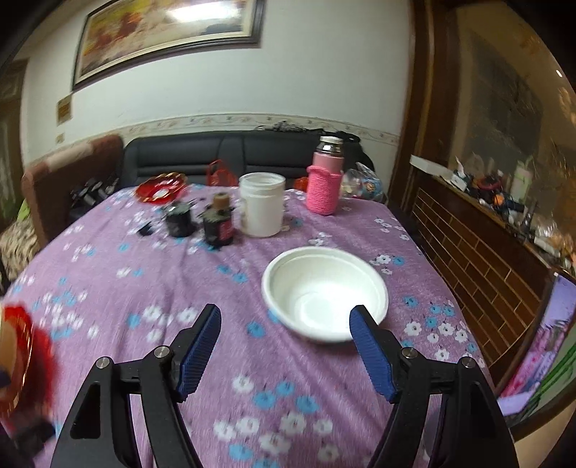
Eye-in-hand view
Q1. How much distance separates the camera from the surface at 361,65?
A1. I'd estimate 1.177 m.

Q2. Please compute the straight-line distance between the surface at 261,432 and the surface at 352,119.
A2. About 1.817 m apart.

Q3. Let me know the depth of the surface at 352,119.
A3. 1.437 m, roughly.

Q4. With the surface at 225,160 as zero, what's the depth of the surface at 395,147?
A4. 0.215 m farther.

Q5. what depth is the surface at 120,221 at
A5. Roughly 0.435 m from the viewpoint.

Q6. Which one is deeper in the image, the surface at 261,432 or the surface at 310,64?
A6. The surface at 310,64 sits farther back.

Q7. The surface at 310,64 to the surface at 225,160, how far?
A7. ~0.972 m

